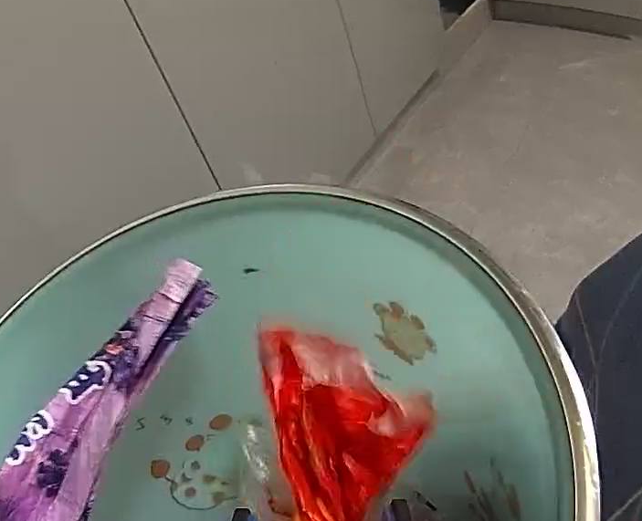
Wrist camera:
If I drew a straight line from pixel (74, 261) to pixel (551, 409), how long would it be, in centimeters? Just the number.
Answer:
17.3
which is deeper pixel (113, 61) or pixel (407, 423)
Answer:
pixel (113, 61)
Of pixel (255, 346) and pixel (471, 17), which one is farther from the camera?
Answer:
pixel (471, 17)
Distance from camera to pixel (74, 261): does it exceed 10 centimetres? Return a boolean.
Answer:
True
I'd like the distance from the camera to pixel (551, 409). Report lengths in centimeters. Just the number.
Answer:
11.6
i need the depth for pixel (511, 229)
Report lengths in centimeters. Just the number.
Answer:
96.7
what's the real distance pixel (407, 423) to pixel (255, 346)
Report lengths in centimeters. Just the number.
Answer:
8.7
